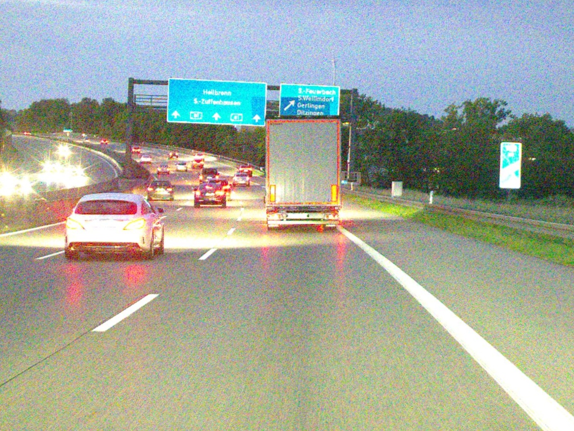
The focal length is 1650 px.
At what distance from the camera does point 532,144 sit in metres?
54.8

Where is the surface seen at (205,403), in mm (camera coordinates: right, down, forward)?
(-589, 1342, 11889)

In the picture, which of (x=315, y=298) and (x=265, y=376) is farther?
(x=315, y=298)

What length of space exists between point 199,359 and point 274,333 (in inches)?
106

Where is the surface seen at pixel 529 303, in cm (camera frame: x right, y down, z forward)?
(331, 119, 2234)

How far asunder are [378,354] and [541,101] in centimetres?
4022

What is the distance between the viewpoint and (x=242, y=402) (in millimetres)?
11853

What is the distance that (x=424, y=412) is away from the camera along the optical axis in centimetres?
1153

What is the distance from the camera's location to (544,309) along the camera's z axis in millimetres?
21023

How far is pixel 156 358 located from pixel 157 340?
5.85ft

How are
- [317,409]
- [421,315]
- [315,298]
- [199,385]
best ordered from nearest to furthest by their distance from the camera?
[317,409] → [199,385] → [421,315] → [315,298]

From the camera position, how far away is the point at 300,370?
14048mm

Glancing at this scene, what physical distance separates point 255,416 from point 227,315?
28.9 ft

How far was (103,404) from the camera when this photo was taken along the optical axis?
11.8 m

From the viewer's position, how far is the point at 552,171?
5484 cm

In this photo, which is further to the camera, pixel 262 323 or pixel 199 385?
pixel 262 323

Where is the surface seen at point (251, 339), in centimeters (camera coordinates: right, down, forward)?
(-36, 125, 1689)

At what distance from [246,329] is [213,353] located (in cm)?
270

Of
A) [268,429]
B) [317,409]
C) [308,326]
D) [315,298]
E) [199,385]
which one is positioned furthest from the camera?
[315,298]

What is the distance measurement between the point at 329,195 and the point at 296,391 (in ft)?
136

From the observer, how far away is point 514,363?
14.6 metres

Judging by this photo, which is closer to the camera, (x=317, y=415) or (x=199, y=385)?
(x=317, y=415)

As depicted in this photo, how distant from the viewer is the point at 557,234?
42.7 metres
